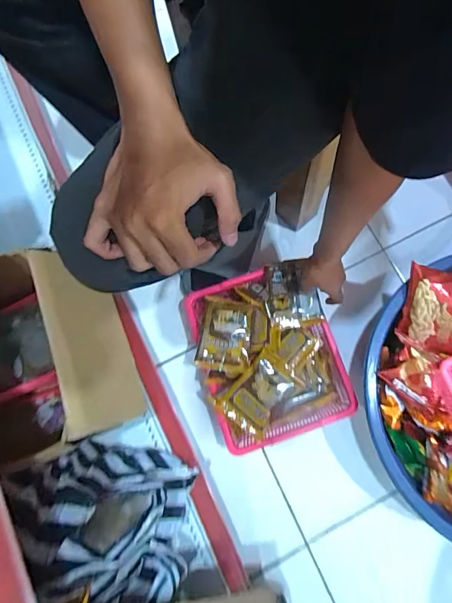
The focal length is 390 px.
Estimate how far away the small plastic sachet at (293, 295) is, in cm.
69.7
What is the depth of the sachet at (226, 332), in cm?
67.6
